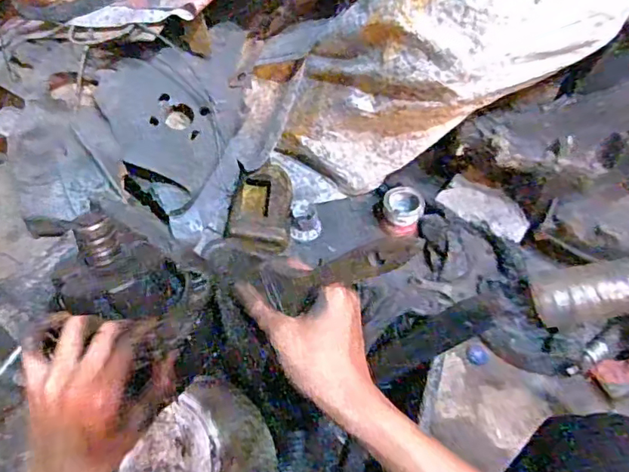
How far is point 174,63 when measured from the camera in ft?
3.027

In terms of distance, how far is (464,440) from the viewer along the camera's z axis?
860 millimetres

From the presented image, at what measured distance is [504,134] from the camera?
3.148ft

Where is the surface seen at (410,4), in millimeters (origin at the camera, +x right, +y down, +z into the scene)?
(123, -312, 726)

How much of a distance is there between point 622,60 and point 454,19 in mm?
299

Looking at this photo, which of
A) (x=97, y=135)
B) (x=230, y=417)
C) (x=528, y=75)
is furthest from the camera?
(x=97, y=135)

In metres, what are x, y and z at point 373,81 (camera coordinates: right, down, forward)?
(0.086, -0.244, 0.843)

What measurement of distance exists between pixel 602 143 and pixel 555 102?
0.093 metres

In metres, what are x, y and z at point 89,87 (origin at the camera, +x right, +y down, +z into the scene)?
(-0.418, -0.276, 0.909)

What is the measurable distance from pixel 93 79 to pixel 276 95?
0.357m

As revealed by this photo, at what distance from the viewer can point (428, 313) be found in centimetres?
63.9

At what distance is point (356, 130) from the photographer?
98.7 centimetres

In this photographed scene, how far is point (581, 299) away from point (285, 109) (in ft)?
1.931

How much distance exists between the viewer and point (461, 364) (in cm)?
91.5

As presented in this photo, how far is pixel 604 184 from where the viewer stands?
92.6 centimetres

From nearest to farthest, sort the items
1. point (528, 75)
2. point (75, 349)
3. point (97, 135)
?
point (75, 349) → point (528, 75) → point (97, 135)

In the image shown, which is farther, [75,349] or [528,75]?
[528,75]

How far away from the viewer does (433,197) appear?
1.072 m

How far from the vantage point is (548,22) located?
2.391 feet

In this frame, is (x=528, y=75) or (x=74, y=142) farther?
(x=74, y=142)

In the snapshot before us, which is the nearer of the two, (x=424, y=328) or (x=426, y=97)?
(x=424, y=328)

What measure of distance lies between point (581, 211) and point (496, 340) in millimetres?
252

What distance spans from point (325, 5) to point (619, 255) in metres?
0.618
